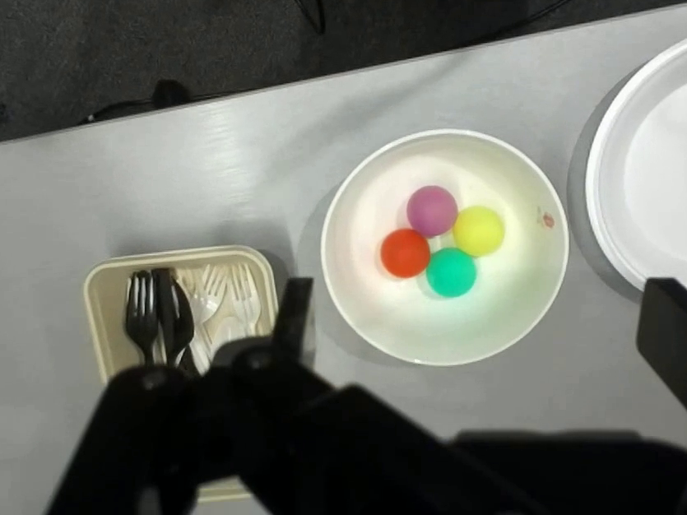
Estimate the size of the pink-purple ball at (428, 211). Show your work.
Physical span ≈ 4.0 cm
Endpoints: (409, 222), (454, 199)
Apparent span = √((454 - 409)² + (222 - 199)²) = 51 px
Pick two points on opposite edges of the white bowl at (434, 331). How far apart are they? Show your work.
Physical span ≈ 18.2 cm
Endpoints: (321, 247), (568, 247)
Apparent span = 568 - 321 = 247 px
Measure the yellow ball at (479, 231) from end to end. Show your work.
Physical span ≈ 3.9 cm
Endpoints: (452, 231), (503, 231)
Apparent span = 503 - 452 = 51 px
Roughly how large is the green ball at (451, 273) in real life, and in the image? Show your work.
Physical span ≈ 4.0 cm
Endpoints: (451, 248), (451, 297)
Apparent span = 297 - 248 = 49 px
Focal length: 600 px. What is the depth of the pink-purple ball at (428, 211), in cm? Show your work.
Distance = focal length × physical span / apparent span = 600 × 4.0 / 51 = 47.1 cm
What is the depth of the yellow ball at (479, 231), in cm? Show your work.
Distance = focal length × physical span / apparent span = 600 × 3.9 / 51 = 45.9 cm
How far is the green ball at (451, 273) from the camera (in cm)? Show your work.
Distance = focal length × physical span / apparent span = 600 × 4.0 / 49 = 49.0 cm
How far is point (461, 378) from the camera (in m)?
0.544
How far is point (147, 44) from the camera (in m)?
1.265
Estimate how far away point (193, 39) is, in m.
1.261
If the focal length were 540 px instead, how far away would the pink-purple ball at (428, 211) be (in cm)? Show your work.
Distance = focal length × physical span / apparent span = 540 × 4.0 / 51 = 42.4 cm
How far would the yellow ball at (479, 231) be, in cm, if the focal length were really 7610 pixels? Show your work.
Distance = focal length × physical span / apparent span = 7610 × 3.9 / 51 = 581.9 cm
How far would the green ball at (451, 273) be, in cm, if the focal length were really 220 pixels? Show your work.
Distance = focal length × physical span / apparent span = 220 × 4.0 / 49 = 18.0 cm
